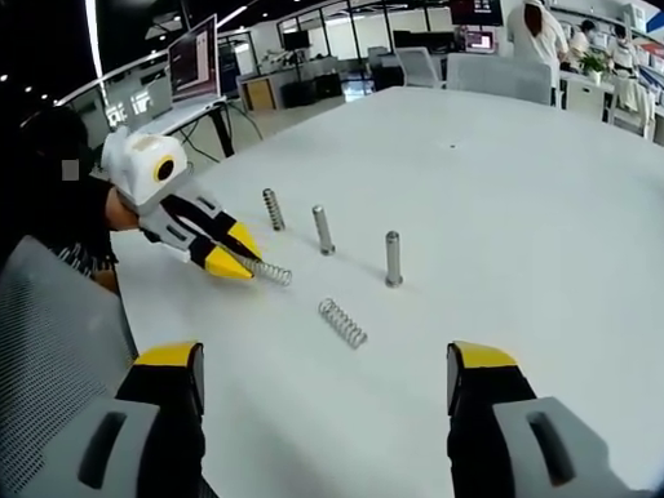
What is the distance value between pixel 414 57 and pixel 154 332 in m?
2.944

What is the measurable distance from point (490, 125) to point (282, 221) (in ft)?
2.157

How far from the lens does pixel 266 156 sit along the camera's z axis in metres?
0.638

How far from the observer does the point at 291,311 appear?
0.261 m

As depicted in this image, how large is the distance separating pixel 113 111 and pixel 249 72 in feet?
9.775

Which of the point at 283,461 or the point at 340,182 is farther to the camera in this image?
the point at 340,182

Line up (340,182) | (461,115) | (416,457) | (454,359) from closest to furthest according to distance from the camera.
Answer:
(454,359) < (416,457) < (340,182) < (461,115)

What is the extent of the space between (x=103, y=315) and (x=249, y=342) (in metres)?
0.213

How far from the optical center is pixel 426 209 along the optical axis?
35.9 centimetres

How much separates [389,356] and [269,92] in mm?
4931

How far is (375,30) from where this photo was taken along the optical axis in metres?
3.867

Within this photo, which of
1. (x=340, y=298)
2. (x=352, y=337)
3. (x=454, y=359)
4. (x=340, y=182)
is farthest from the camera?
(x=340, y=182)

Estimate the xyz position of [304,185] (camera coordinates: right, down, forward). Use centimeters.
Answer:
(-5.0, -11.6, 48.4)

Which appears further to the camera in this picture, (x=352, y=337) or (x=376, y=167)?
(x=376, y=167)

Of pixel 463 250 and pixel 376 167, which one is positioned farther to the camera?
pixel 376 167

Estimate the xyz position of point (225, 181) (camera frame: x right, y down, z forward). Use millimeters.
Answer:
(-239, -153, 571)

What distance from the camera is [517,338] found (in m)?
0.186

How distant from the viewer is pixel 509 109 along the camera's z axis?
29.95 inches

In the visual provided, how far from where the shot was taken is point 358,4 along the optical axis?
12.007ft

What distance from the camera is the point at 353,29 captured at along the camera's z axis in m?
3.995

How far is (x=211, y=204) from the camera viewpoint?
27.6 centimetres

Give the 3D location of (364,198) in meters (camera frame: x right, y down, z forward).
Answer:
(0.051, -0.078, 0.414)

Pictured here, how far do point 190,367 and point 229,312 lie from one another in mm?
213
